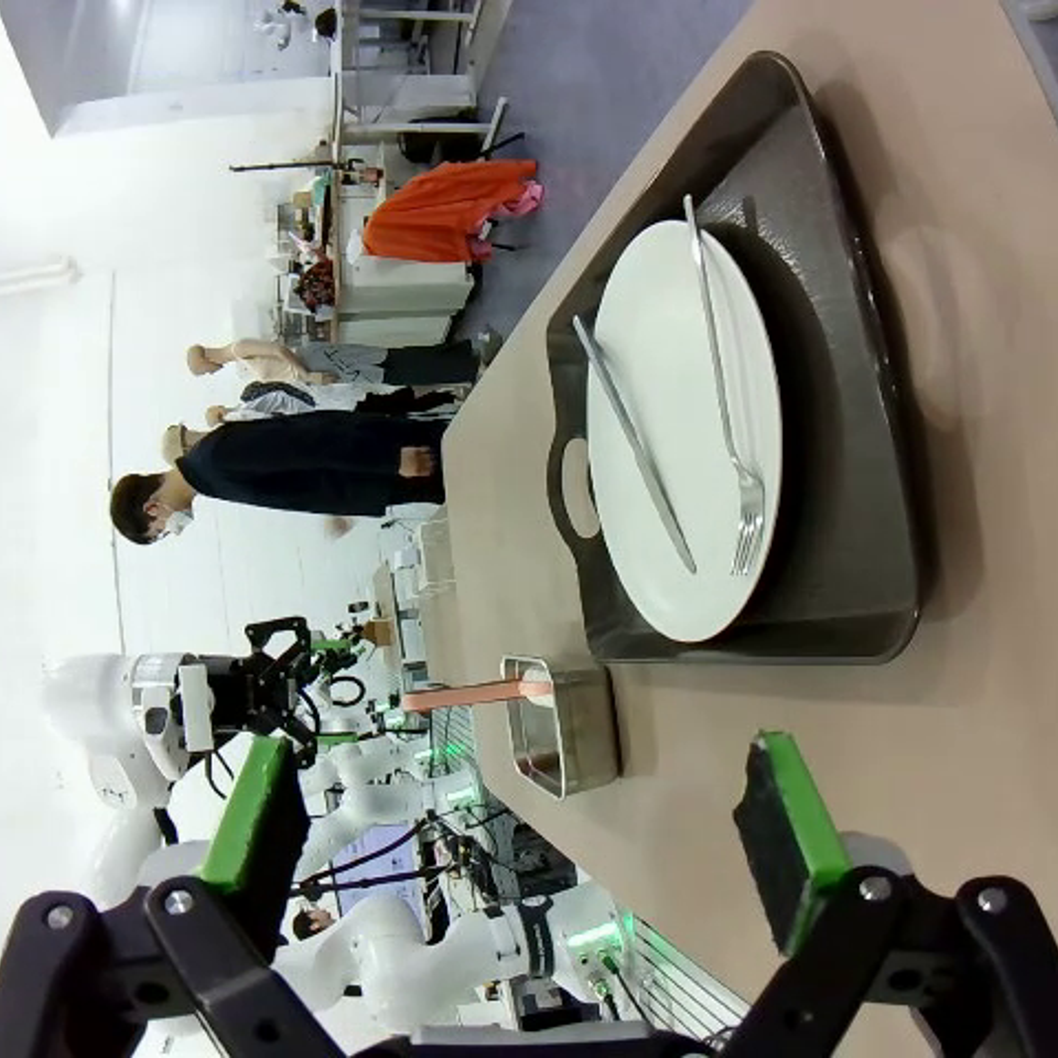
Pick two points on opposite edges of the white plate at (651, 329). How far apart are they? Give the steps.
Physical span ≈ 25.5 cm
Edges: (684, 223), (684, 640)
Apparent span = 640 - 223 = 417 px
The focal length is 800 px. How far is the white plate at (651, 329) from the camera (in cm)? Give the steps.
Distance from the camera = focal length · physical span / apparent span = 800 · 25.5 / 417 = 48.9 cm
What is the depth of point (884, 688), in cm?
34.8
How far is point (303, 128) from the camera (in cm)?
360.4
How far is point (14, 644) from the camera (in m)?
3.865
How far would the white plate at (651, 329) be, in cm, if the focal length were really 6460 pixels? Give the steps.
Distance from the camera = focal length · physical span / apparent span = 6460 · 25.5 / 417 = 395.0 cm
